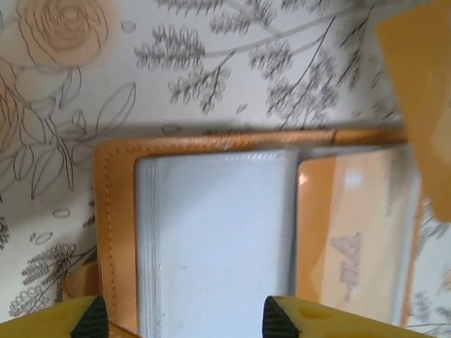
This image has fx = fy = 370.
Operator check: the pale orange card near (428, 42) left or right of TCP? Use a full sentence.
Answer:
To grasp the pale orange card near (428, 42), the jaws have to slide right.
What is the vertical displacement of the pale orange card near (428, 42) from the gripper axis in the gripper frame? A rough figure will do. Use a full sentence.
Answer:
The up/down offset of the pale orange card near (428, 42) from the tool axis, in the gripper frame, is 2in up.
